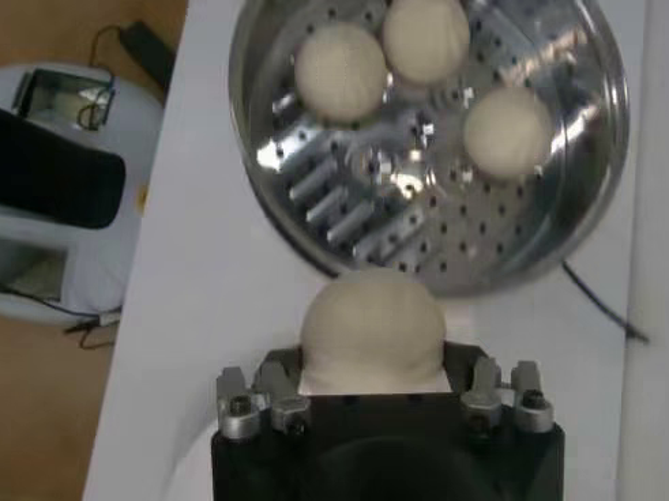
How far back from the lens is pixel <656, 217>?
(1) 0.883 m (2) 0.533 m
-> (2) 0.533 m
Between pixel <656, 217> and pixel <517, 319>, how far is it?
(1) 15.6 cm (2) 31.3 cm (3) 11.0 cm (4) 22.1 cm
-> (4) 22.1 cm
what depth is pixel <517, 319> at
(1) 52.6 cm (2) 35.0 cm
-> (1) 52.6 cm
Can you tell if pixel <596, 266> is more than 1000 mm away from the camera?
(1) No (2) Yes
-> (1) No
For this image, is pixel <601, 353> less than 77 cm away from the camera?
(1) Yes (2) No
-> (1) Yes
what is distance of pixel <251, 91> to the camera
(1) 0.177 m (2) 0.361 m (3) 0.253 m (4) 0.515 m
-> (2) 0.361 m
